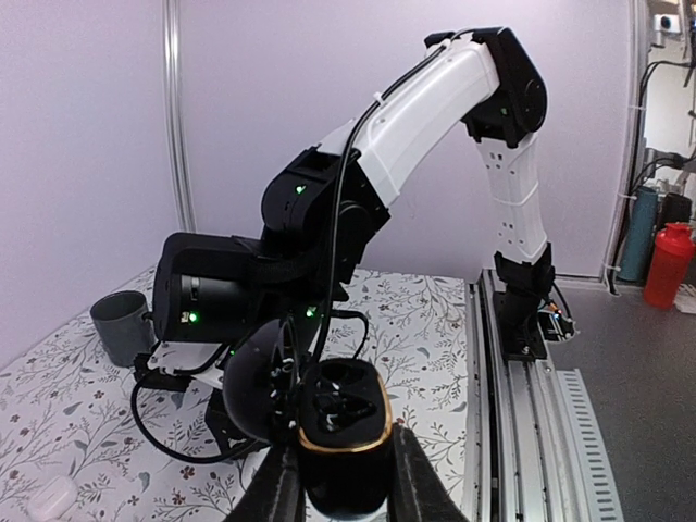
Question: Need depth of the spot at (135, 435) from the camera. Use cm. No need to be exact. Digits only.
Answer: 36

Question: What depth does the camera see the spot at (633, 135) at? Use cm. No need to be exact. Digits only.
Answer: 55

Question: What's the camera's distance to the spot at (569, 300)? Use cm. No need to be exact. Digits only.
Answer: 62

Question: Which sits further from the lens, the spot at (212, 82) or the spot at (485, 116)?
Answer: spot at (212, 82)

